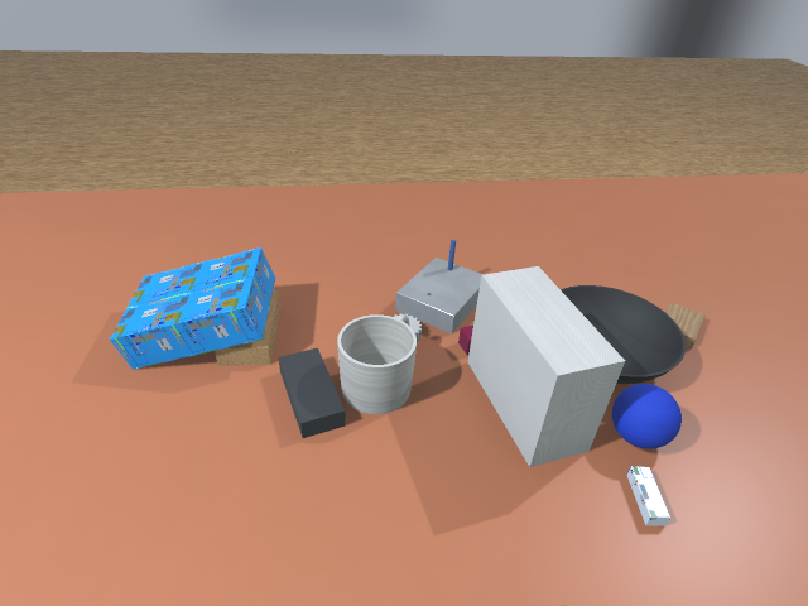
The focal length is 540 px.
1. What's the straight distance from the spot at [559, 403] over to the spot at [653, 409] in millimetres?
roughly 112mm
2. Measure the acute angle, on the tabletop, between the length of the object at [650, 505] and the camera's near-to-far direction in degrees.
roughly 2 degrees
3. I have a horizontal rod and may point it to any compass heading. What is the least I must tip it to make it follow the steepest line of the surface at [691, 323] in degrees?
roughly 0 degrees
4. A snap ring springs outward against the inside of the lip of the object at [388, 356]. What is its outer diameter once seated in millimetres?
roughly 78mm
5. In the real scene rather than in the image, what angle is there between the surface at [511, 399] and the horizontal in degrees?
roughly 90 degrees
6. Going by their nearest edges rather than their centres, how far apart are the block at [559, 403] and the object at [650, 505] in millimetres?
roughly 41mm
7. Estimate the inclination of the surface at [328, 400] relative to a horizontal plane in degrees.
roughly 0 degrees
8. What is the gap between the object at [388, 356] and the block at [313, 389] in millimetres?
roughly 9mm
